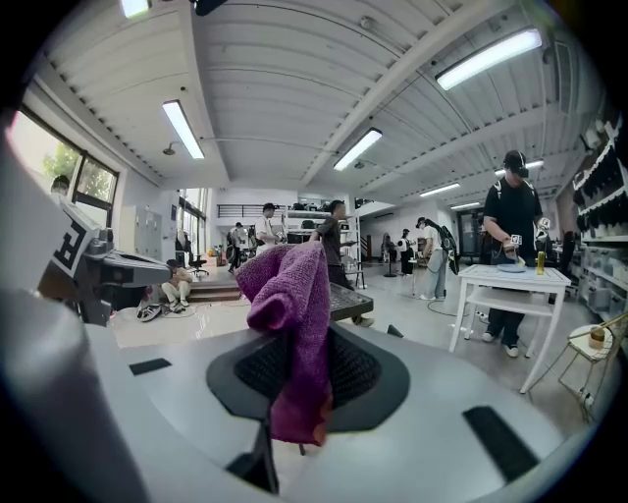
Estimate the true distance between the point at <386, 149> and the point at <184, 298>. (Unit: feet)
16.4
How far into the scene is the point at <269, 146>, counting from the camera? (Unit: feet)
7.9
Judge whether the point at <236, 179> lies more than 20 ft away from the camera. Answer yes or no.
No.
